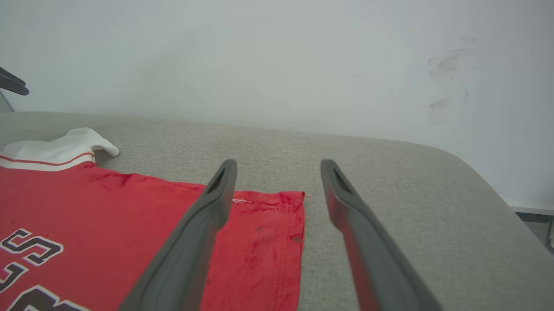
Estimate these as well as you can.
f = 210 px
Question: am i right that pixel [269, 279] is further from camera than pixel [224, 21]
Answer: no

Question: am i right that pixel [299, 235] is further from camera than pixel [78, 186]
Answer: no

Question: am i right that pixel [217, 46] is further from camera than pixel [79, 111]
Answer: no

